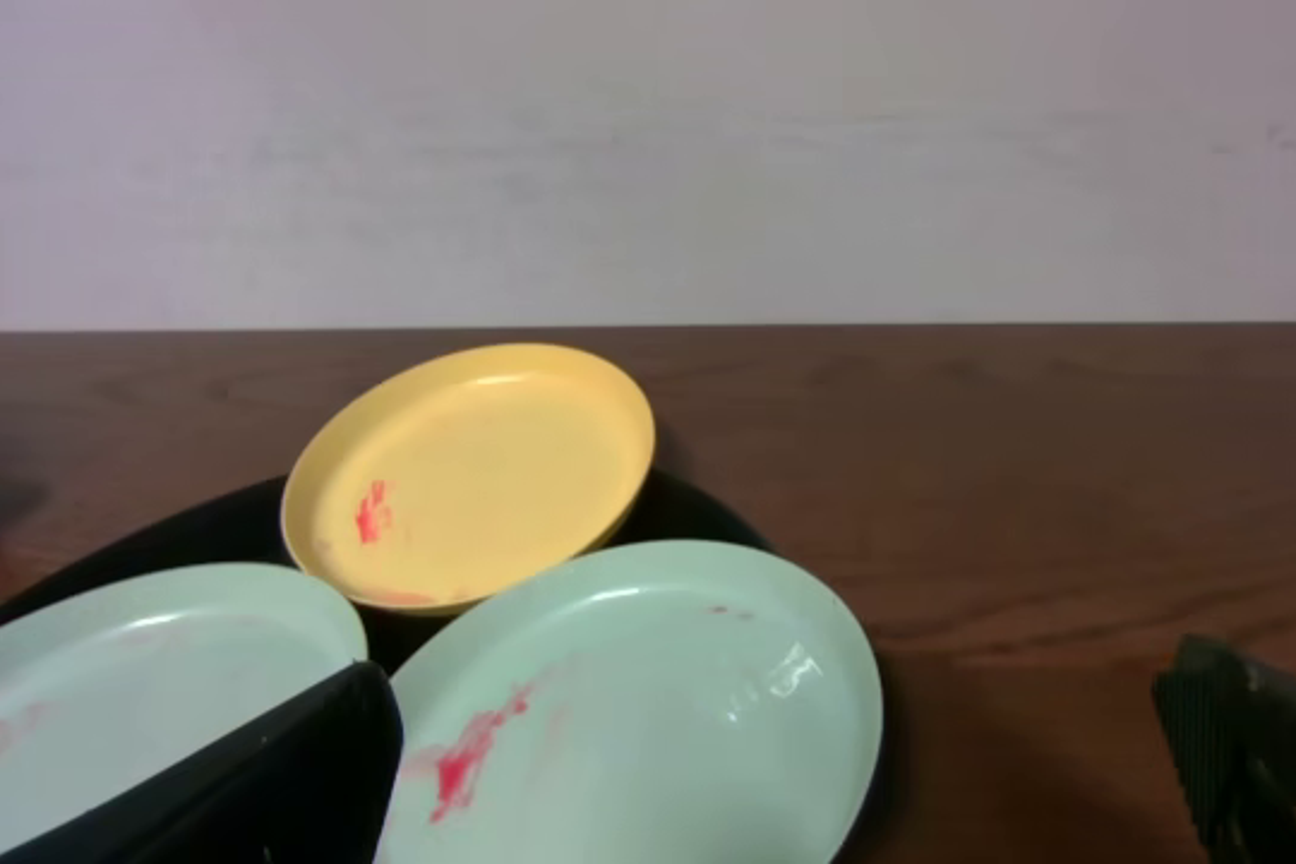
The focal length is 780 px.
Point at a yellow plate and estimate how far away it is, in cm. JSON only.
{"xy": [469, 476], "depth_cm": 40.4}
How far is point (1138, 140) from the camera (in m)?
0.529
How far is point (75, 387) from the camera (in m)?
0.566
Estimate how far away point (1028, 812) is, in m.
0.262
